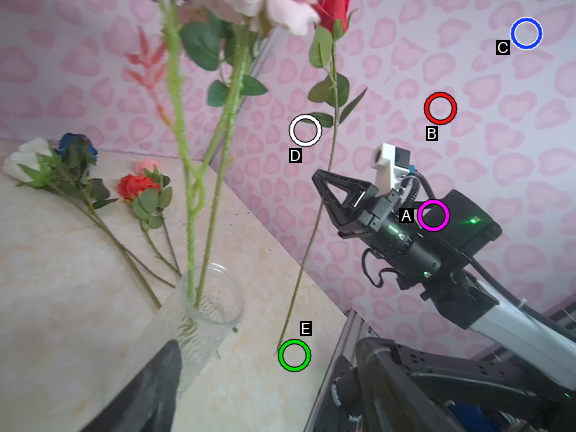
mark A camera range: 13.5 in
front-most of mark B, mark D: mark B
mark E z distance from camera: 19.7 in
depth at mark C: 23.0 in
